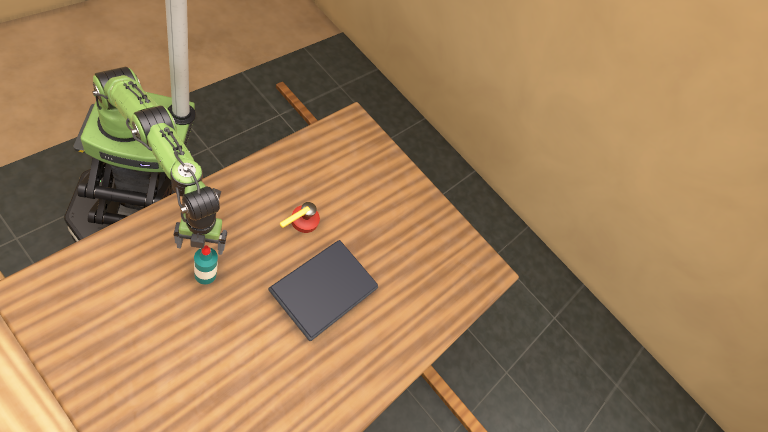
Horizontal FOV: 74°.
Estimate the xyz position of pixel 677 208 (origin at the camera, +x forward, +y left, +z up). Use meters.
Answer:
(2.277, -1.312, 0.034)

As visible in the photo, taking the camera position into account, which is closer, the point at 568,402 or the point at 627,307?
the point at 568,402

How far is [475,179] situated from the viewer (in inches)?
119.15

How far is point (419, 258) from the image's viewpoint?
170.8 centimetres

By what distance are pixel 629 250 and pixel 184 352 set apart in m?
2.151

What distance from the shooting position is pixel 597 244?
8.818 ft

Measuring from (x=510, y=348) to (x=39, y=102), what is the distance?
258.1 centimetres

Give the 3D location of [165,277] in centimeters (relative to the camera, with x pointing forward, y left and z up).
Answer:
(142.7, 61.2, -17.2)

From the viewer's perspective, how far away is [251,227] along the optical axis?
1578 millimetres

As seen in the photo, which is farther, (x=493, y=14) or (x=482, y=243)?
(x=493, y=14)

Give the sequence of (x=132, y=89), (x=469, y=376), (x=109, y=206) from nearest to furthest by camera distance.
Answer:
(x=132, y=89) → (x=109, y=206) → (x=469, y=376)

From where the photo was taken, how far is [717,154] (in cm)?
204.6

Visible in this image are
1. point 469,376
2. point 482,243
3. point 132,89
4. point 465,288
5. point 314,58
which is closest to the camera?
point 132,89

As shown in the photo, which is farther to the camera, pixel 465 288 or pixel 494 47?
pixel 494 47

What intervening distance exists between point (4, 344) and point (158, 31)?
6.955 feet

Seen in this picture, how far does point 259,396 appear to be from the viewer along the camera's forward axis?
1.352 metres

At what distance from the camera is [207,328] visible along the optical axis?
1.395 meters

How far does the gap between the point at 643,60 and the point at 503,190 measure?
3.569 ft

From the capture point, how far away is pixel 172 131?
1208mm

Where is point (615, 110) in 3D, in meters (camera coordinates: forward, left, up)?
(2.257, -1.026, 0.467)

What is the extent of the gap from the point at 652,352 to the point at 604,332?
0.289 metres

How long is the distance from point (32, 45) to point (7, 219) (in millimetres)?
1000

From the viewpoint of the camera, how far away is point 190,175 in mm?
1152
